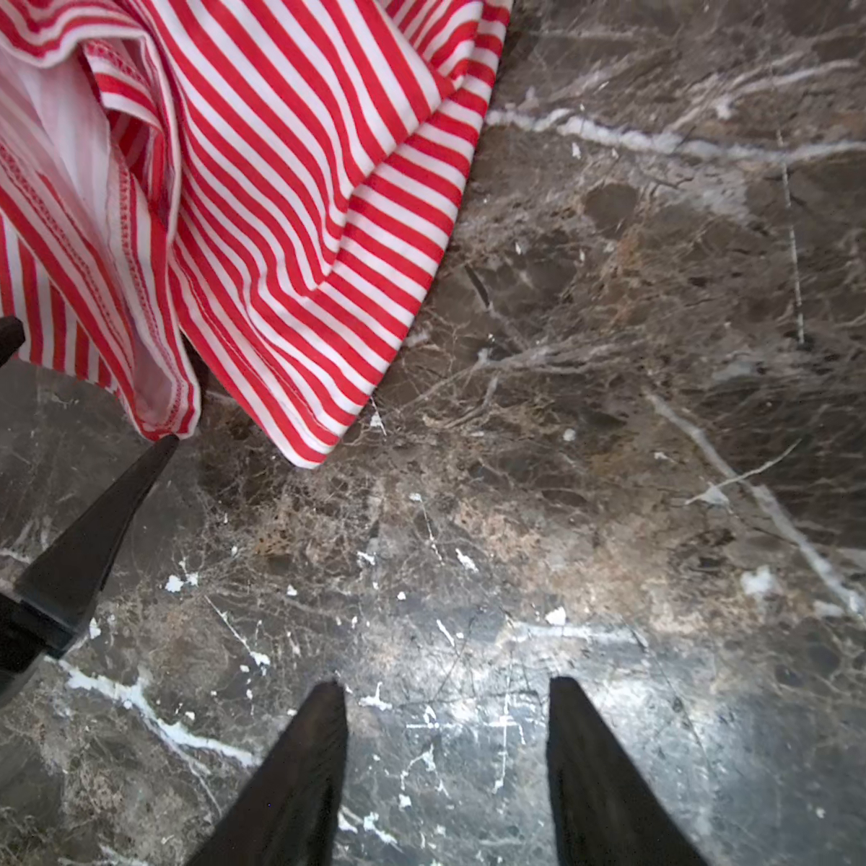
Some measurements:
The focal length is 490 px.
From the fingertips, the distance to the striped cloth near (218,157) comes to 179 mm.
